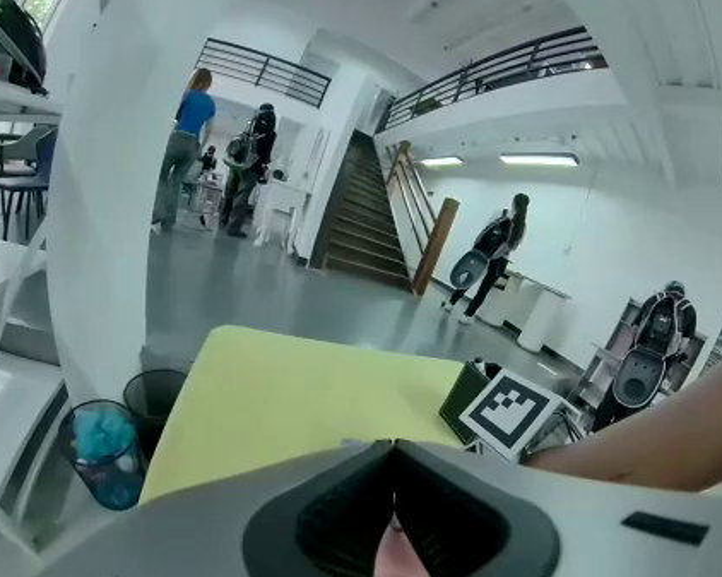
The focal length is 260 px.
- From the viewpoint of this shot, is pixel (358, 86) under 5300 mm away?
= Yes
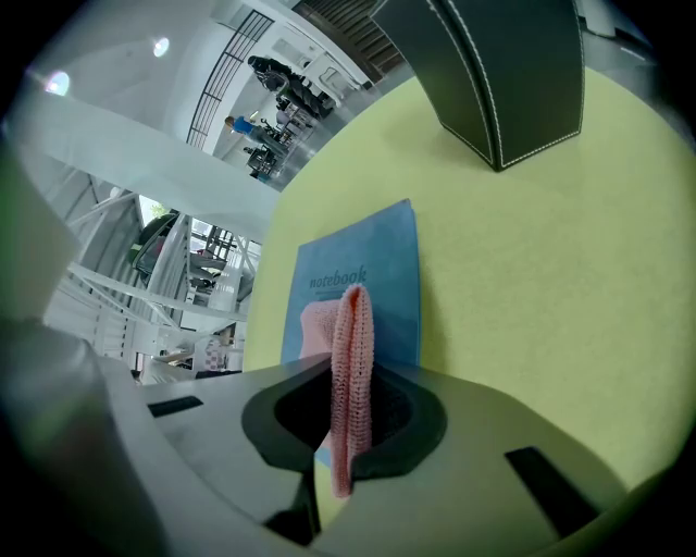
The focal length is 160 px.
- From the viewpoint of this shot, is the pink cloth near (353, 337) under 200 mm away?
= Yes
